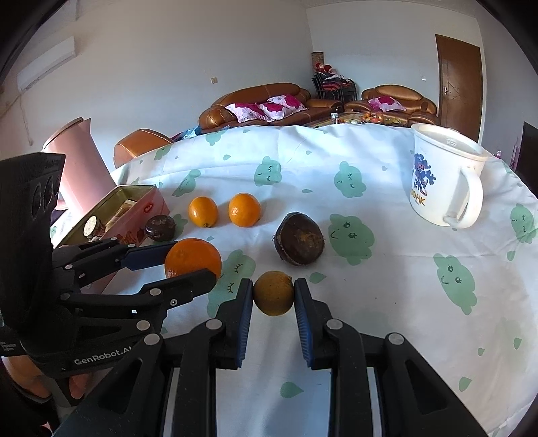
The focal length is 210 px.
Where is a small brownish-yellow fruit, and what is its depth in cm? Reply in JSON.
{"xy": [273, 292], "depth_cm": 11.0}
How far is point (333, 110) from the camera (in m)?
2.741
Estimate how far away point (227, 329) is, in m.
0.077
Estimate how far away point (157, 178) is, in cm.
36.5
